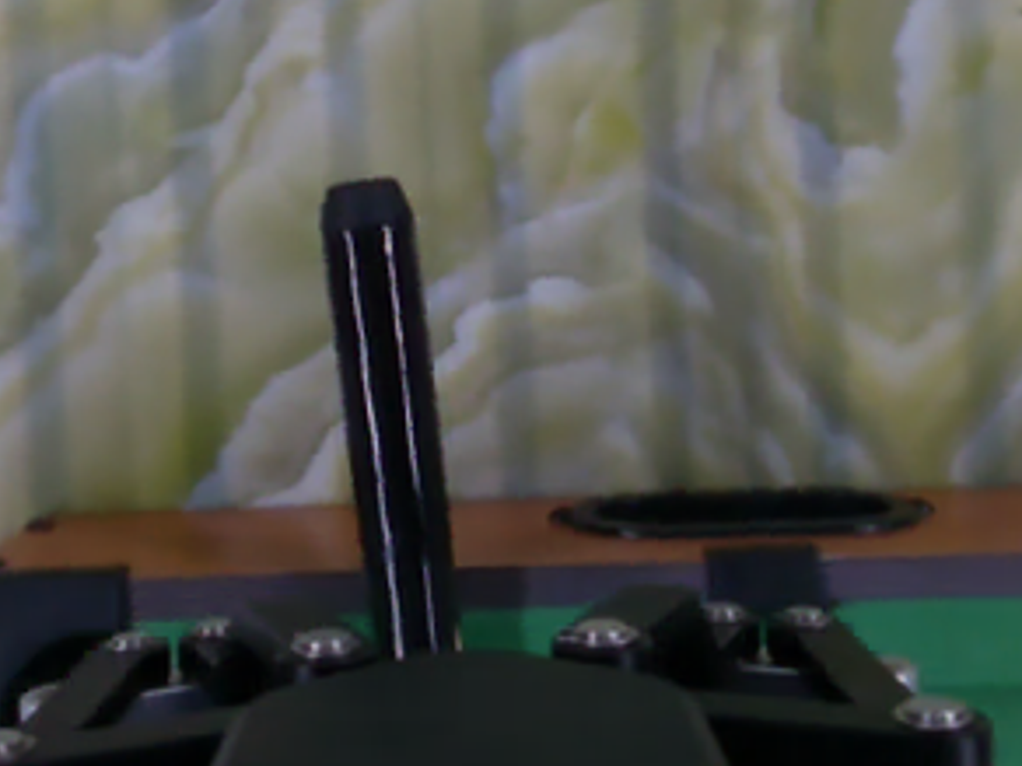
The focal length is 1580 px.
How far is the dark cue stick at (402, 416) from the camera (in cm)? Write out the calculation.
True size: about 1.8 cm
Edges: (348, 423), (435, 412)
Size in pixels = sqrt((435 - 348)^2 + (423 - 412)^2) = 88 px
Distance from the camera = focal length * true size / size in pixels = 1580 * 1.8 / 88 = 32.3 cm
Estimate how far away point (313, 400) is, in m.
0.407
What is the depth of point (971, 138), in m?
0.406
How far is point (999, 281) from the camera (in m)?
0.407
